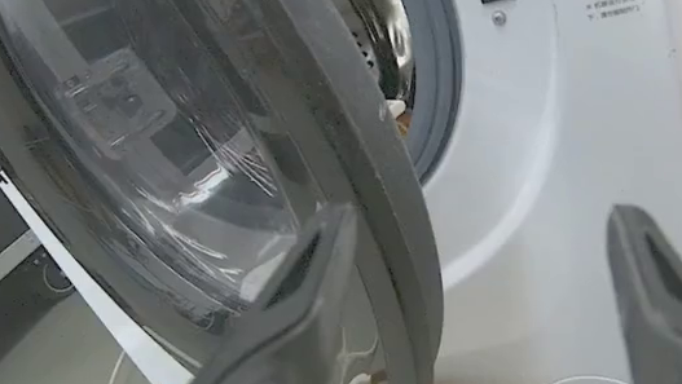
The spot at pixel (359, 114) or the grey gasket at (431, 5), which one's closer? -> The spot at pixel (359, 114)
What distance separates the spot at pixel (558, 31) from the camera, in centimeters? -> Around 36.1 cm
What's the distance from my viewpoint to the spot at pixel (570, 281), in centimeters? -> Around 46.3 cm
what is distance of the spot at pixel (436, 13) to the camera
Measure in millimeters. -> Around 406 mm
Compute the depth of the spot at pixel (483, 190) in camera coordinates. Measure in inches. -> Around 18.4 in
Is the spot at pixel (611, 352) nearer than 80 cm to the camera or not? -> Yes
